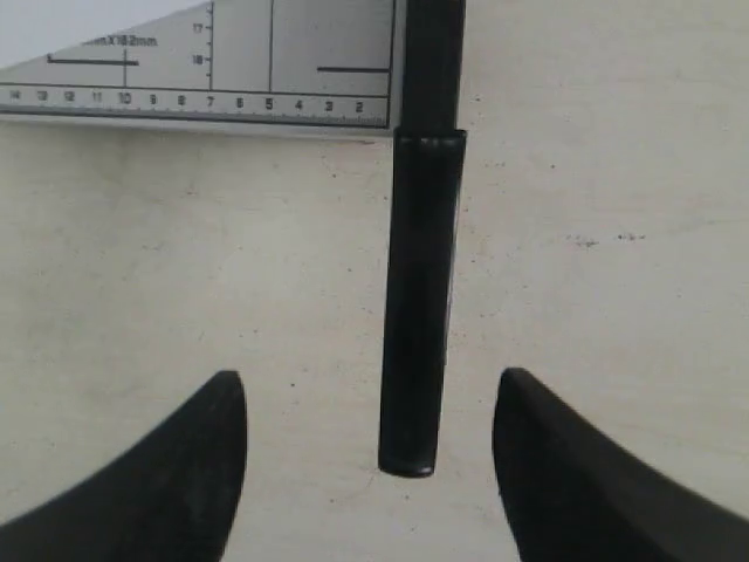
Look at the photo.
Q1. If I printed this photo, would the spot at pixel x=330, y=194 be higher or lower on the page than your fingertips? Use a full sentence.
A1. The spot at pixel x=330, y=194 is higher in the photo.

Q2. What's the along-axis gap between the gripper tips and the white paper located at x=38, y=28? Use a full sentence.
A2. The axial distance from the jaws to the white paper located at x=38, y=28 is 11.0 centimeters.

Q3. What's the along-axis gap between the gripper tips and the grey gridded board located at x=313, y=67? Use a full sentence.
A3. The axial distance from the jaws to the grey gridded board located at x=313, y=67 is 9.4 centimeters.

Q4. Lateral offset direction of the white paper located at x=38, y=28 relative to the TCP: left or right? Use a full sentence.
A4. In the photo, the white paper located at x=38, y=28 is found to the left of the gripper.

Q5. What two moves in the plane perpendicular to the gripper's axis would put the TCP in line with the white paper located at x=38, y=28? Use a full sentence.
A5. It's 11.1 centimeters left and 7.5 centimeters up in the gripper's frame.

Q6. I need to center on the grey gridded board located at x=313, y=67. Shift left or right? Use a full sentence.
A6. With the gripper as reference, the grey gridded board located at x=313, y=67 sits to the left.

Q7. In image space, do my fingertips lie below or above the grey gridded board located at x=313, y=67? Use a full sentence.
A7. In the photo, the fingertips are below the grey gridded board located at x=313, y=67.

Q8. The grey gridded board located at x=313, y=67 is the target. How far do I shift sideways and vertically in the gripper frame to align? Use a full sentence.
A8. It's 1.7 centimeters left and 6.4 centimeters up in the gripper's frame.

